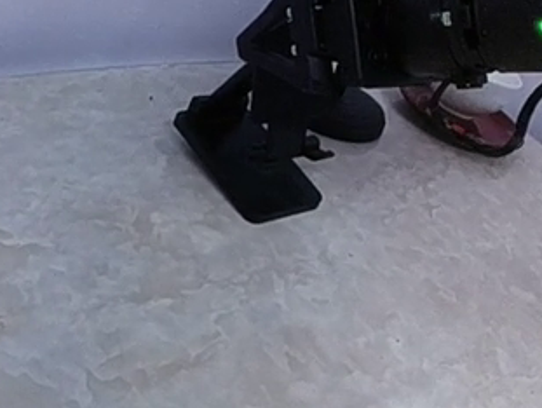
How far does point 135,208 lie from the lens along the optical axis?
39.7 centimetres

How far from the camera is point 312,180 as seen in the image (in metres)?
0.49

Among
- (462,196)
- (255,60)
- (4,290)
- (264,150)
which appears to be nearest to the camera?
(4,290)

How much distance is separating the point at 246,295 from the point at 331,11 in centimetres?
16.9

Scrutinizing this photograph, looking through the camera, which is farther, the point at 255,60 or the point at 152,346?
the point at 255,60

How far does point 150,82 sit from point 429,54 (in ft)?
1.01

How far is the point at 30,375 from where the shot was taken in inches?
10.64

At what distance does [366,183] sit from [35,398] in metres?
0.33

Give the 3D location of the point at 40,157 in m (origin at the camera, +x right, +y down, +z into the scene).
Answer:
(-0.160, -0.035, 0.412)

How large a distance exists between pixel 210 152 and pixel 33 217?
0.14 metres

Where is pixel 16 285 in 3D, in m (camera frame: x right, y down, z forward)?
(-0.138, 0.043, 0.313)

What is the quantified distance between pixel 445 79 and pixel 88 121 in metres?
0.28

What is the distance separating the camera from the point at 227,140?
18.24 inches

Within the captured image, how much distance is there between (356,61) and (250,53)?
90mm

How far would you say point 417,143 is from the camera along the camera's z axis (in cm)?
61.0

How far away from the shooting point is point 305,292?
1.245 ft

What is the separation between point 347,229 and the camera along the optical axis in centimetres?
44.8

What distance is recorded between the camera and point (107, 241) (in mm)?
363

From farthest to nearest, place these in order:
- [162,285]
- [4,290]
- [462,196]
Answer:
[462,196] > [162,285] > [4,290]

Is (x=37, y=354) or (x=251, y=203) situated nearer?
(x=37, y=354)

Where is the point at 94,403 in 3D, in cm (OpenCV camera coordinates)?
(-8.2, 9.3, 27.0)

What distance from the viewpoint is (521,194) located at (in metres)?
0.60

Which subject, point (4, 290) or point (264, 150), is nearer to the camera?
point (4, 290)
